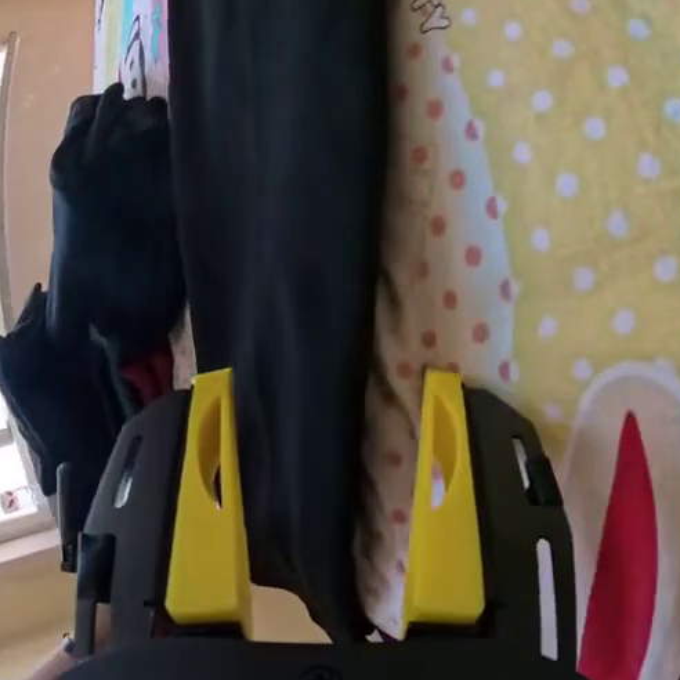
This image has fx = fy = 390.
Question: Which is nearer to the camera, would you say: point <144, 219> or point <565, 79>?
Answer: Point <565, 79> is closer.

Question: In this picture, how far from the camera is point <205, 568>?
Answer: I'd estimate 0.060 m.

Question: which one closer to camera, point <141, 590> or point <154, 72>?
Answer: Going with point <141, 590>.

Question: the depth at point <172, 308>?
Answer: Depth: 0.394 m.

Question: Give the depth of point <156, 227> relative to the camera.
Answer: Point <156, 227> sits about 0.348 m away.

Question: Distance between point <156, 227> and point <144, 219> please
Answer: Looks like 0.016 m.

